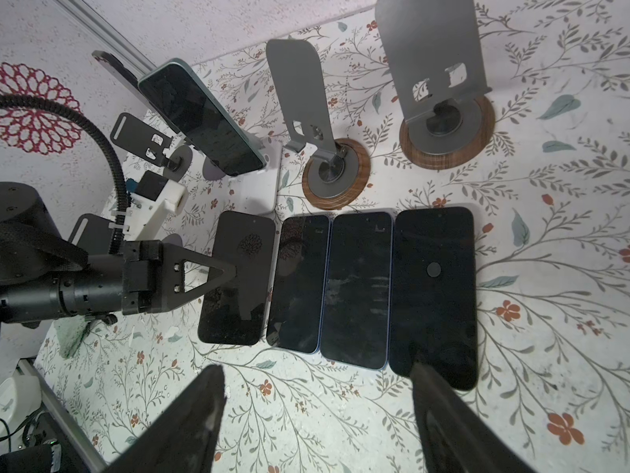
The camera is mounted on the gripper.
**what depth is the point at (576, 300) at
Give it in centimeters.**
20 cm, roughly.

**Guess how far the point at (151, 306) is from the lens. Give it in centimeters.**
About 25 cm from the camera.

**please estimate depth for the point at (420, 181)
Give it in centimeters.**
28 cm from the camera.

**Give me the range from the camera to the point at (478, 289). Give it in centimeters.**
23 cm or so.

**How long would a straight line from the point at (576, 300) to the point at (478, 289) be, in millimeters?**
I'd say 63 mm.

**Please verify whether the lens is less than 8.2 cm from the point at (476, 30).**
no

